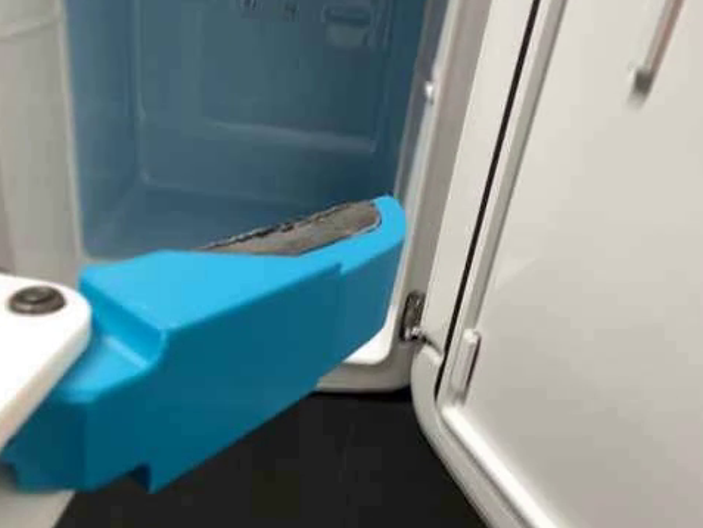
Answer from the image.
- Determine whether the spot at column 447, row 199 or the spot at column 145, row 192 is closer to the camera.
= spot at column 447, row 199
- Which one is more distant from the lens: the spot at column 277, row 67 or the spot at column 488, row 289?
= spot at column 277, row 67
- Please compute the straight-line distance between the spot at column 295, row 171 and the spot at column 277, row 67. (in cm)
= 8.7
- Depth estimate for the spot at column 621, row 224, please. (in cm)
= 23.4
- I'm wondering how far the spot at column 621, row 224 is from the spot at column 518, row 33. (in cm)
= 9.3
